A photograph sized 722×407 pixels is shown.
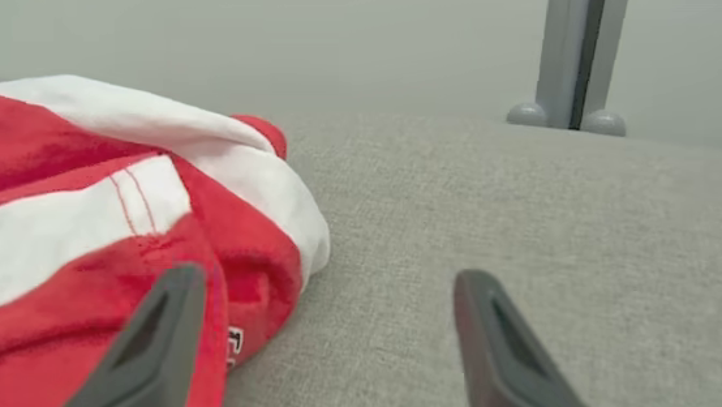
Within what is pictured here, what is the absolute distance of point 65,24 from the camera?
0.784 metres

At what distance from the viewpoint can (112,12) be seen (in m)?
0.751

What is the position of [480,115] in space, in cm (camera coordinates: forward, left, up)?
(66.2, -12.1, 8.9)

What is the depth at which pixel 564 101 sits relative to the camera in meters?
0.634

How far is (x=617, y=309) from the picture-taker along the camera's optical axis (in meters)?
0.216

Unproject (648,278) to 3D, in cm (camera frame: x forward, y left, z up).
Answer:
(23.0, -10.3, -2.7)

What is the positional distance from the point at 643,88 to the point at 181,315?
1.944 ft

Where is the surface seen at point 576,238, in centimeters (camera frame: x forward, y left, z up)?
(25.3, -8.5, -1.4)

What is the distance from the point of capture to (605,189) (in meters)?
0.288

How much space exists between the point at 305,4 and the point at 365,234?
1.520 feet

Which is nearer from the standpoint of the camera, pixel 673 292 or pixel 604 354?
pixel 604 354

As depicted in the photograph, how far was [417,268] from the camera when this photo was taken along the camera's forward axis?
239mm

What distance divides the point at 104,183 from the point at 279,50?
0.547m

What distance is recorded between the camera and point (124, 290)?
0.161 m

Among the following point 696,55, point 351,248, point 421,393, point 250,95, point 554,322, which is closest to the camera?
point 421,393

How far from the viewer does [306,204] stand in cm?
21.3

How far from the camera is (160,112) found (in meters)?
0.209

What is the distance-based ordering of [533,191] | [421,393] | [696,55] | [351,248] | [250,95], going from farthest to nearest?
[250,95], [696,55], [533,191], [351,248], [421,393]

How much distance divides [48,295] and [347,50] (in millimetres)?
554

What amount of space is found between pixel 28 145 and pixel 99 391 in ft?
0.536

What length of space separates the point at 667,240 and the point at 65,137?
22.4 cm

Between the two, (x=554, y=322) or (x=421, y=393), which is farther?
(x=554, y=322)
